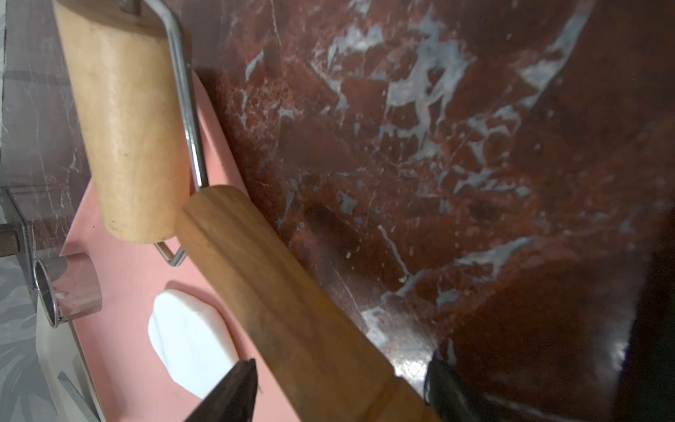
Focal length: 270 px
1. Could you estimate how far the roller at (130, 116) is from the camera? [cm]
10.1 centimeters
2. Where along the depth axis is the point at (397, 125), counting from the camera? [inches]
3.6 inches
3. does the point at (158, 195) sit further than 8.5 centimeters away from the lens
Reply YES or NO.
YES
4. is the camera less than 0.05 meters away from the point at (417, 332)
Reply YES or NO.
NO
